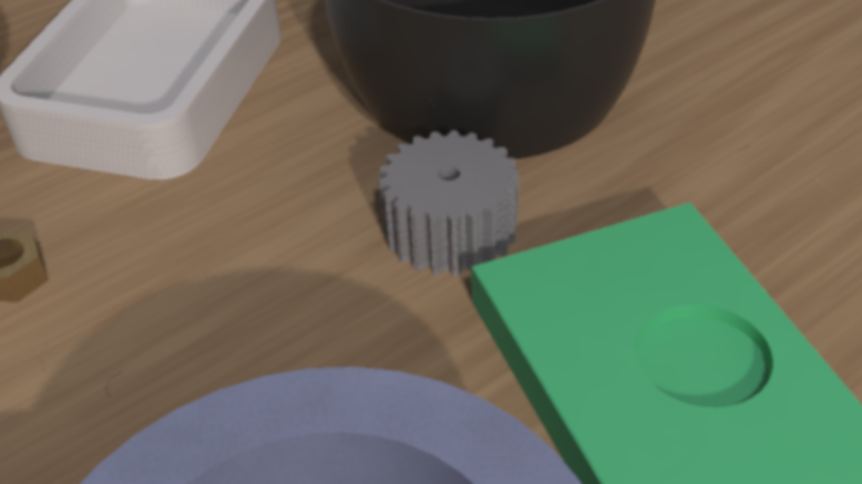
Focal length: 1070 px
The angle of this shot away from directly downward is 47°.
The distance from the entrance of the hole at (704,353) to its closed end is 0.5cm.
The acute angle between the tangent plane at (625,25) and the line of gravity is 2°.
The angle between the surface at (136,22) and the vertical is 90°.
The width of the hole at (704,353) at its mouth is 3.5cm.
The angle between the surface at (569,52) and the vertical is 2°.
